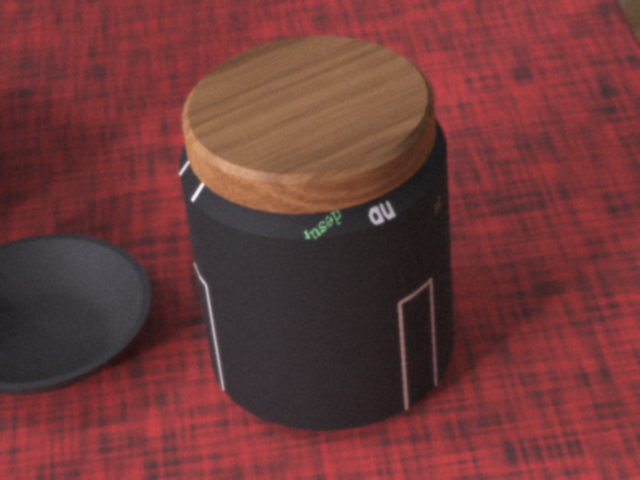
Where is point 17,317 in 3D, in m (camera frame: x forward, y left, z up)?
(0.597, 0.110, -0.028)

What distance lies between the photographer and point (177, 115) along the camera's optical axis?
2.283 ft

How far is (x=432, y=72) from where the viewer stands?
705mm

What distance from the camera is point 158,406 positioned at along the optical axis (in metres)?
0.561

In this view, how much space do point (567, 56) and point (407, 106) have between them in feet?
0.739

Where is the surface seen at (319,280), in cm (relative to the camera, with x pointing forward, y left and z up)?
(49.6, 0.0, -1.2)

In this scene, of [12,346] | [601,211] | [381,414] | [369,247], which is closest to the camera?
[369,247]

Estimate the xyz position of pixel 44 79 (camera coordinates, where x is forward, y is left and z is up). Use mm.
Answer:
(726, 122, 71)

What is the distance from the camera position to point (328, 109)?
0.502 m

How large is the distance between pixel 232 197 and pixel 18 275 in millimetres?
147

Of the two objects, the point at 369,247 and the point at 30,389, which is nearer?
the point at 369,247

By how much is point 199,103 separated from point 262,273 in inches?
2.26

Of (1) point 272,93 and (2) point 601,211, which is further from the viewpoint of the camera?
(2) point 601,211

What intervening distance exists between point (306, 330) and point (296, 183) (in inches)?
2.17

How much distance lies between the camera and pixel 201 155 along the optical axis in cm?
49.1

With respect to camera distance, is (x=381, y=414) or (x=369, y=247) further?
(x=381, y=414)

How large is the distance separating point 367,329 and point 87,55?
27.9 centimetres

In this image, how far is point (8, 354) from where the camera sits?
22.91 inches

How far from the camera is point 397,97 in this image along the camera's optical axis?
50.4 cm

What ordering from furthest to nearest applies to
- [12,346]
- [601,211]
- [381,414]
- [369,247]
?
1. [601,211]
2. [12,346]
3. [381,414]
4. [369,247]

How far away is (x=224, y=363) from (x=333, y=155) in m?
0.096

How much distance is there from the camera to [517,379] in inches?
21.95

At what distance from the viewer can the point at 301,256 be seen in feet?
1.609
